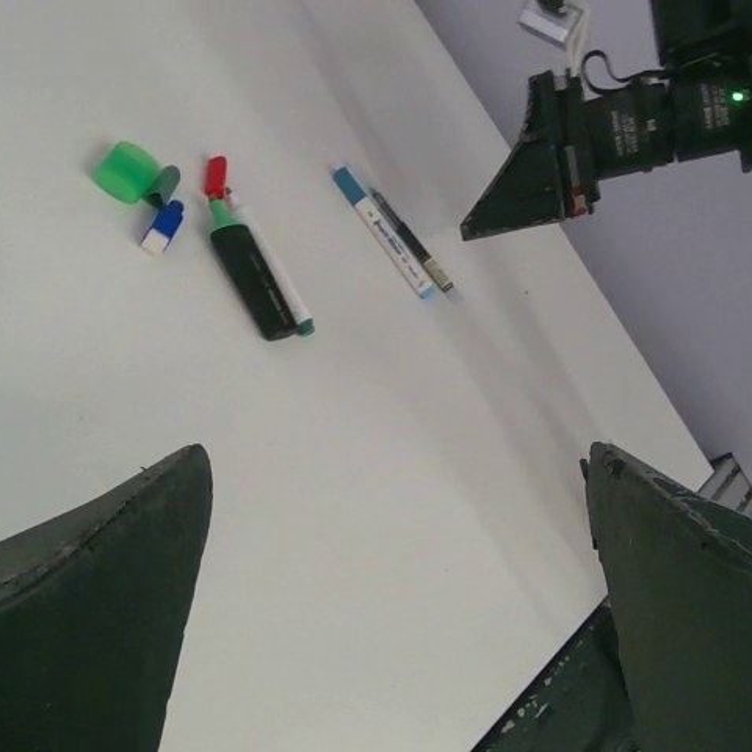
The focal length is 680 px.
fingertips → the slim white pen @ (243,218): 12.3 inches
fingertips → the blue cap @ (350,187): 16.2 inches
